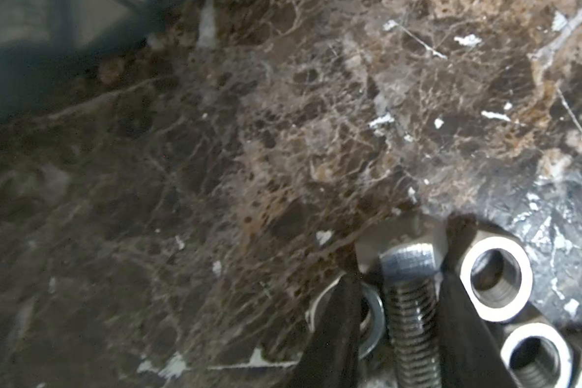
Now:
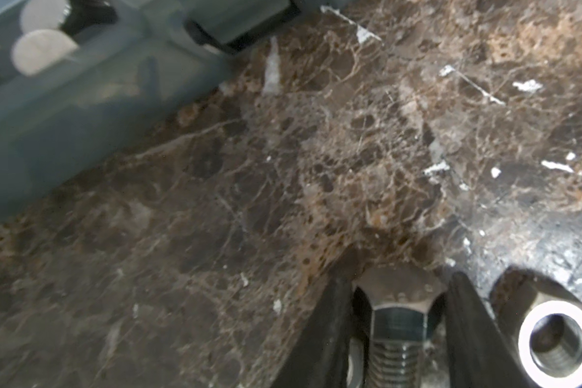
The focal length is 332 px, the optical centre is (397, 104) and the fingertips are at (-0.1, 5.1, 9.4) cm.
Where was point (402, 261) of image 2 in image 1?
[348, 213]
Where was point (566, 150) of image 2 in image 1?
[503, 100]
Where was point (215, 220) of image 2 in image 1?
[145, 182]
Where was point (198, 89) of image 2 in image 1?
[120, 38]
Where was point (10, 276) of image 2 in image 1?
out of view
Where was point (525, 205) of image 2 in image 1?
[466, 153]
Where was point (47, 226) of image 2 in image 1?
out of view
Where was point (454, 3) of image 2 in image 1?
out of view
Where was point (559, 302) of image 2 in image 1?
[498, 238]
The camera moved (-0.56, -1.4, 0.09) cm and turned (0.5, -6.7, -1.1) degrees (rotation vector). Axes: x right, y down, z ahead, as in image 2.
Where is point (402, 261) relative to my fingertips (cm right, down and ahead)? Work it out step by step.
Same point in image 1: (348, 213)
Lens distortion: small
Corrected for the turn = (348, 213) rotated by (-0.5, 6.7, 1.1) degrees = (385, 214)
Parallax in y = 214 - 261 = -47 px
Pixels from centre = 214 - 104 = 110 px
Depth = (focal length * move down - pixels from centre * move ahead) / parallax = (332 * (-1.4) - 110 * 0.09) / (-47) = (-464.8 - 9.9) / (-47) = -474.7 / (-47) = 10.1 cm
Right of the camera ~ 0.1 cm
Down from the camera ~ 4.4 cm
Offset = (right, down, depth) - fingertips = (0.1, 4.4, 10.1) - (-0.1, 5.1, 9.4) = (0.2, -0.7, 0.7) cm
Would the fingertips close on that exact spot? maybe
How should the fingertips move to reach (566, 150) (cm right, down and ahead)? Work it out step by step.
Same point in image 1: (503, 100)
Lens distortion: small, but non-square pixels can throw off triangulation
Depth by eye ~ 11.3 cm
Right of the camera ~ 5.7 cm
Down from the camera ~ 1.4 cm
Offset = (right, down, depth) - fingertips = (5.7, 1.4, 11.3) - (-0.1, 5.1, 9.4) = (5.8, -3.7, 1.9) cm
Would the fingertips close on that exact spot? no
